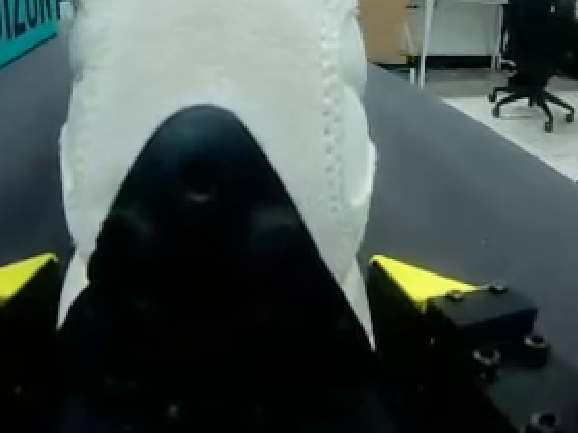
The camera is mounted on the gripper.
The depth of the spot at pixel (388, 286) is 0.10 m.
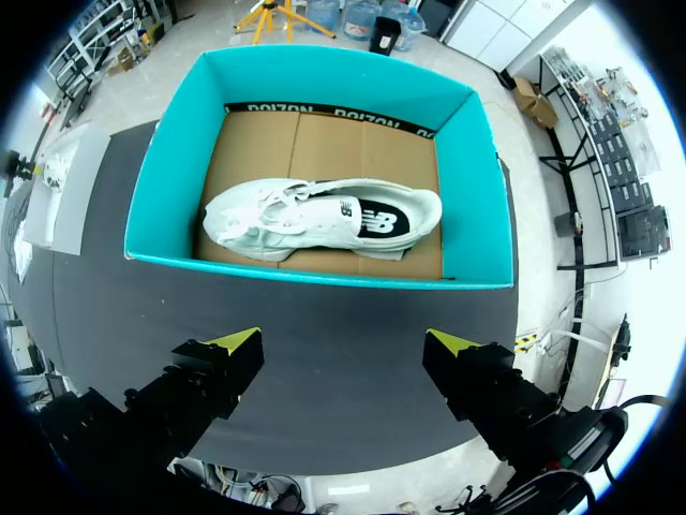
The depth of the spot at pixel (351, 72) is 0.24 m.
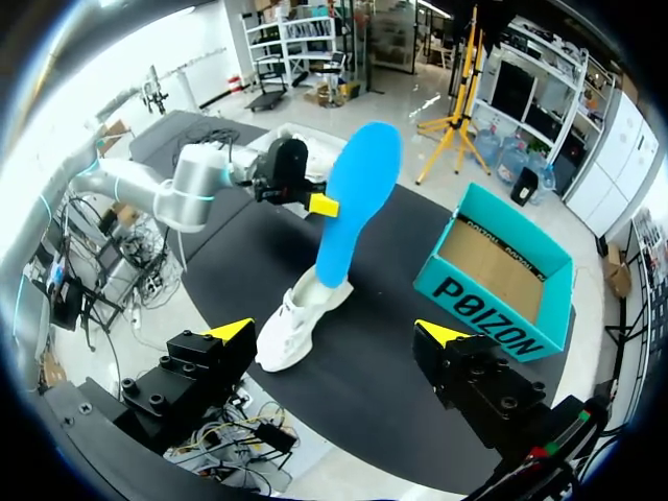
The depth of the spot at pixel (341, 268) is 0.33 m.
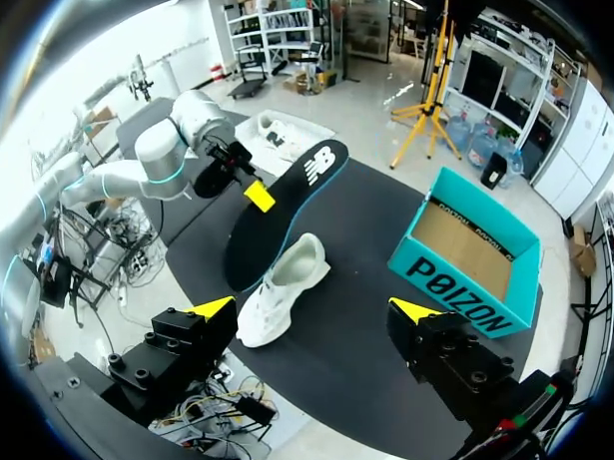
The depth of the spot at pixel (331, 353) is 0.42 m.
